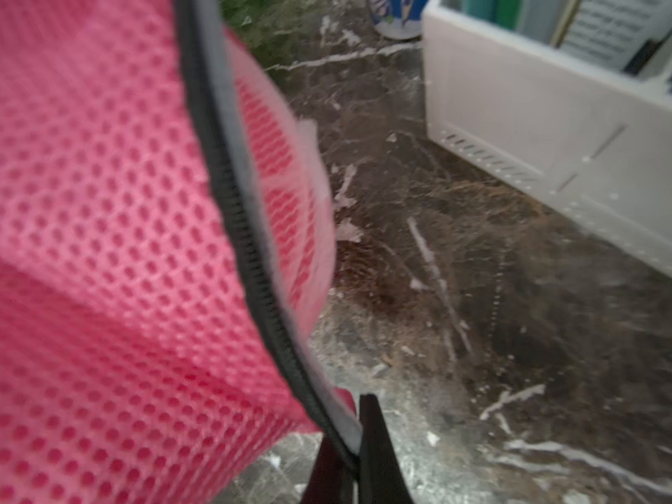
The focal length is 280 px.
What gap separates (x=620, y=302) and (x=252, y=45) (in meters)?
0.327

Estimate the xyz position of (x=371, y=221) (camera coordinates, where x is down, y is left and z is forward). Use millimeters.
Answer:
(-20, -25, 198)

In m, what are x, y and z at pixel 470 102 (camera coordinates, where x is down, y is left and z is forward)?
(-0.069, -0.066, 0.136)

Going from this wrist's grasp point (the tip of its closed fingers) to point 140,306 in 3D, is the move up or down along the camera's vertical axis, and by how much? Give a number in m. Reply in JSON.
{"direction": "up", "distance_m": 0.042}

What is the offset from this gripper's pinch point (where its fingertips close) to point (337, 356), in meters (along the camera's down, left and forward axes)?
(0.015, 0.004, 0.095)

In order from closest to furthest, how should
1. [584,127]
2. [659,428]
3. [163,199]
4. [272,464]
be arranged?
[163,199] < [584,127] < [659,428] < [272,464]

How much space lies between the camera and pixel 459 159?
184 millimetres

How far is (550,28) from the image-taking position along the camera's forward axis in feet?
0.452

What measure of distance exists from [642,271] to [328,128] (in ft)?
0.697

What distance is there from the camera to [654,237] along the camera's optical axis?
0.124 m

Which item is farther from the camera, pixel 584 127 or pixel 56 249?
pixel 584 127

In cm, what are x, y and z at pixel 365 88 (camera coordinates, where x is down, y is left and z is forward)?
(-11.8, -2.3, 21.7)

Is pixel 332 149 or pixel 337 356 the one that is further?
pixel 332 149

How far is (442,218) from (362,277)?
64 millimetres

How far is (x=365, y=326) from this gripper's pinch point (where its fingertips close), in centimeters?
9.3

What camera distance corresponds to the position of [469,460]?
155mm

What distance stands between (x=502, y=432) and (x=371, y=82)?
0.234 m

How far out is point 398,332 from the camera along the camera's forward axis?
17.9cm

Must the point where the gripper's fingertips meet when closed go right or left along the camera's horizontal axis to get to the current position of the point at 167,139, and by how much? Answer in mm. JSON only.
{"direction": "left", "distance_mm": 32}

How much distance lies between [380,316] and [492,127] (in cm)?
11.9

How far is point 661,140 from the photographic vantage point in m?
0.088

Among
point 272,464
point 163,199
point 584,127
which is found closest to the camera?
point 163,199

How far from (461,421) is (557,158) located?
0.458ft

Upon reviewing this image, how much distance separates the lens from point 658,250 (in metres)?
0.128

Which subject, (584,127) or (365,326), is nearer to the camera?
(584,127)

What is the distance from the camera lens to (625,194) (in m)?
0.116

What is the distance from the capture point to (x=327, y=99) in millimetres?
227
